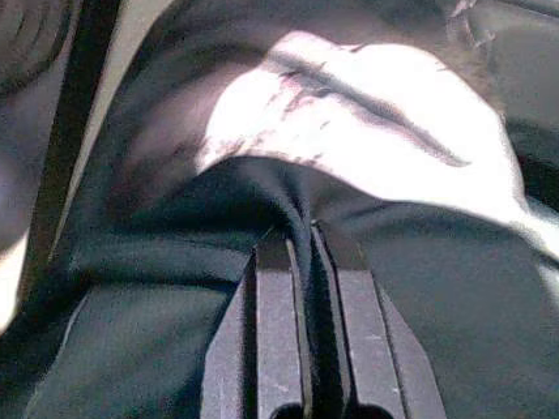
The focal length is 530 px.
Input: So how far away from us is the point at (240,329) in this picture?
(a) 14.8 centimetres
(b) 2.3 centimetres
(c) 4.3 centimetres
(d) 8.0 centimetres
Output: (d) 8.0 centimetres
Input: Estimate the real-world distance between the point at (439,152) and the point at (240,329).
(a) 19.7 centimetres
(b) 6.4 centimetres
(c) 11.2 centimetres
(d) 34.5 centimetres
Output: (c) 11.2 centimetres
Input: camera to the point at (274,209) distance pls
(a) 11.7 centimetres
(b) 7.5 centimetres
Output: (a) 11.7 centimetres
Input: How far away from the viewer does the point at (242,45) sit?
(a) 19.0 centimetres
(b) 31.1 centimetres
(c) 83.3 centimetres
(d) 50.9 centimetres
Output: (a) 19.0 centimetres
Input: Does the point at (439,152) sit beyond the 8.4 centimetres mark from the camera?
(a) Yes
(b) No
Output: (a) Yes
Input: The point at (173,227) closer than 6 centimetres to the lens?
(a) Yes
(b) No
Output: (b) No
